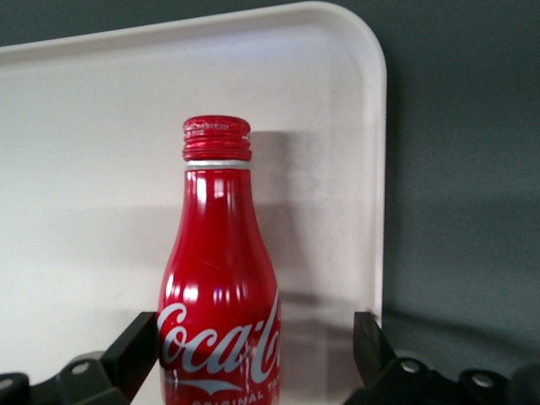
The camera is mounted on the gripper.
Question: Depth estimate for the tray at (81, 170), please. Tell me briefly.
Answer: Looks like 20.6 cm.

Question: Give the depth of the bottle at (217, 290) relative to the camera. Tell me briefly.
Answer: 12.5 cm from the camera.

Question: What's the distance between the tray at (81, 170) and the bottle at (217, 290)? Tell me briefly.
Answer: About 13.7 cm apart.

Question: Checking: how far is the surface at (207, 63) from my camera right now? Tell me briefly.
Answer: It's 18.1 cm away.

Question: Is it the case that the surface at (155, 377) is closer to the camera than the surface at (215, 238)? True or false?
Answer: False

